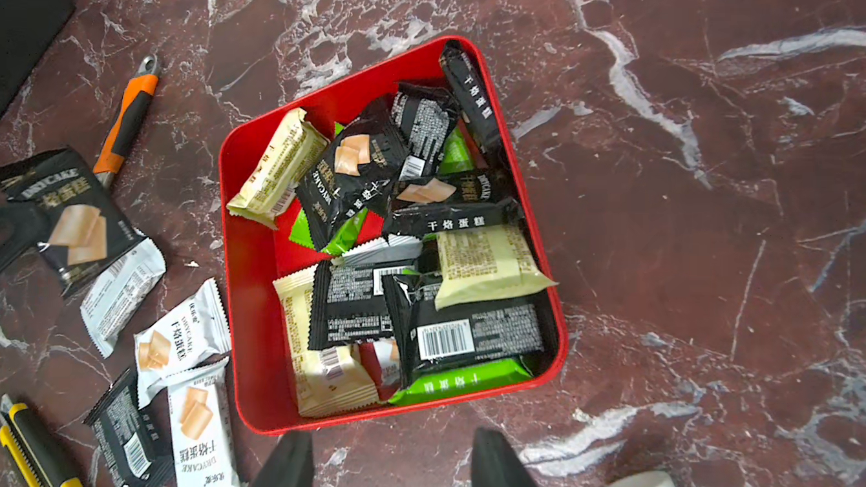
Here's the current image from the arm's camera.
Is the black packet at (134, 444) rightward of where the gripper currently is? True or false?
False
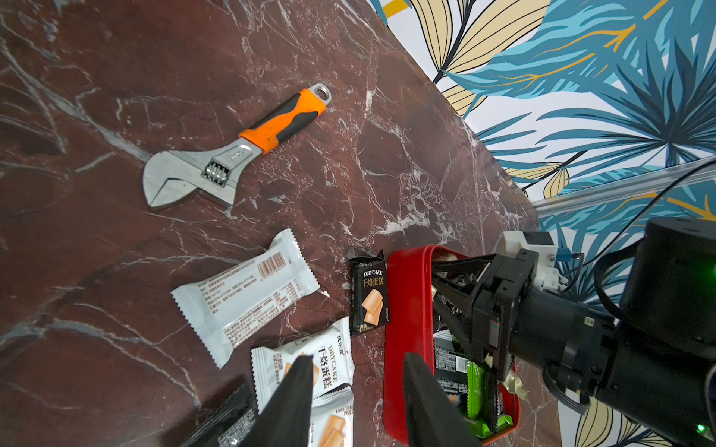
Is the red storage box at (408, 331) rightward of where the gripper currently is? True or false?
True
